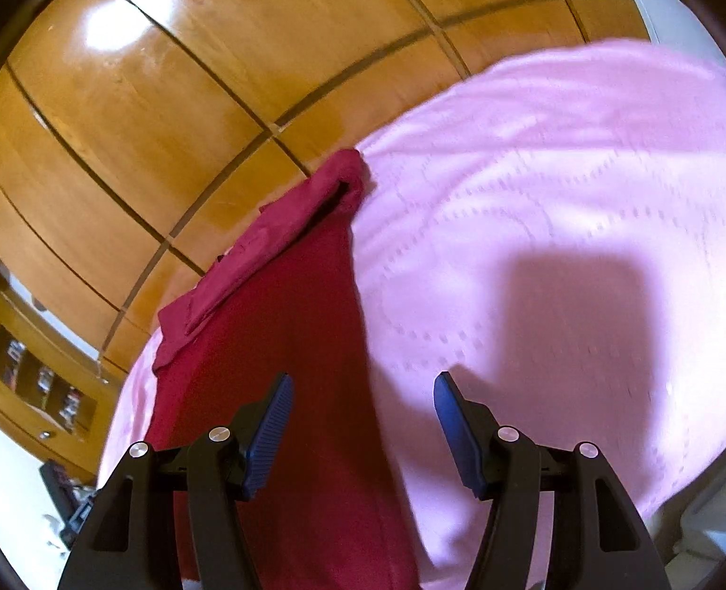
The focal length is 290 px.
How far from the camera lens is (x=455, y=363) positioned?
12.6 cm

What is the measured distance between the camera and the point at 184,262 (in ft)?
2.135

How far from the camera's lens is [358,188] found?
0.292m

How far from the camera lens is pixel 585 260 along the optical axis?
11.2 centimetres

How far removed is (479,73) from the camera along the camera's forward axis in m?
0.401

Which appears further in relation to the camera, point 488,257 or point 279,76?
point 279,76

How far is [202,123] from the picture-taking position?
447 mm

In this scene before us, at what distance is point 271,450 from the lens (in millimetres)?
86

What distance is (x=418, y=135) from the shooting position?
0.341 metres

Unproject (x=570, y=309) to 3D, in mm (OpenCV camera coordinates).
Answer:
(92, 6, 105)

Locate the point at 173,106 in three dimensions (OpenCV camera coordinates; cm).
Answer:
(-38.6, -38.8, 40.7)

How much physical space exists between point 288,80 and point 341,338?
499 mm

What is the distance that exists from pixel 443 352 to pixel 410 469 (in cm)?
5.7

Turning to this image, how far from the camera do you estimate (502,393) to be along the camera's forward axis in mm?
104

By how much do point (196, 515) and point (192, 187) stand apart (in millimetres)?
661

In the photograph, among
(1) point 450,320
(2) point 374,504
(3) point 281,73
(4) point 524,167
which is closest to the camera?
(2) point 374,504

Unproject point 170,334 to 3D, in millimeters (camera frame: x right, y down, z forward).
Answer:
(-324, 64, 409)

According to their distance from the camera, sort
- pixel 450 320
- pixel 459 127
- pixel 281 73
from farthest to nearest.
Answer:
pixel 281 73 > pixel 459 127 > pixel 450 320

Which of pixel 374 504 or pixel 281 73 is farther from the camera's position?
pixel 281 73

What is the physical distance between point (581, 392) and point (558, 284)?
54mm

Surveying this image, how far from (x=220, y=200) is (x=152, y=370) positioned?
14.97 inches

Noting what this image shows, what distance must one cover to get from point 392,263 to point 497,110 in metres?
0.248
